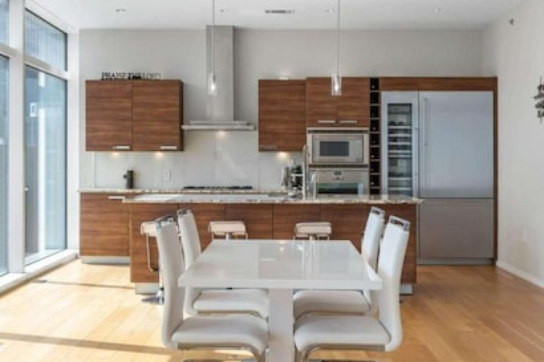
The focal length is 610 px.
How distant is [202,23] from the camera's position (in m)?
7.67

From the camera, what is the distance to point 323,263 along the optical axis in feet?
10.1

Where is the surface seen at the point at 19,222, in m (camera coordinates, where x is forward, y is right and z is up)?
(6.33, -2.59, -0.42)

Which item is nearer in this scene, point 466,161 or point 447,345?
point 447,345

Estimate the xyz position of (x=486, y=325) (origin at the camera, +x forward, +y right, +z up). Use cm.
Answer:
(468, 163, -110)

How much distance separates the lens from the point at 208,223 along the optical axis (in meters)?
5.74

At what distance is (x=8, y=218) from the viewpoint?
631 cm

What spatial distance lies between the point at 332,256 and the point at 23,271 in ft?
14.2

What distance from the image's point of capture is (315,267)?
294 centimetres

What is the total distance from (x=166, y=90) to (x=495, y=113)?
405 centimetres

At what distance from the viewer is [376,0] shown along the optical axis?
6.54m

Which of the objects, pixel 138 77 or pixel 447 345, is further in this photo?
pixel 138 77

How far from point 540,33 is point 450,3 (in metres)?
1.01

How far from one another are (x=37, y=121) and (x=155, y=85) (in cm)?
146

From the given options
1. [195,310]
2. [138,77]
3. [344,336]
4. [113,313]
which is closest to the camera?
[344,336]

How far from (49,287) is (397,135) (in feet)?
14.0

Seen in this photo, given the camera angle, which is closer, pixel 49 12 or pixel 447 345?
pixel 447 345

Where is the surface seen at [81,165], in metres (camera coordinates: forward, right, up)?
(8.02, -2.48, 0.21)

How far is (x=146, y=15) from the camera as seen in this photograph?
726 cm

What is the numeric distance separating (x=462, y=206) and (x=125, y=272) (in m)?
4.05

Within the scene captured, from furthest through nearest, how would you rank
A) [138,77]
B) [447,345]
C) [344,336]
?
[138,77]
[447,345]
[344,336]

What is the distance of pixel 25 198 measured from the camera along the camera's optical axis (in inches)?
264

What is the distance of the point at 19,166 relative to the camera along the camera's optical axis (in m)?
6.30
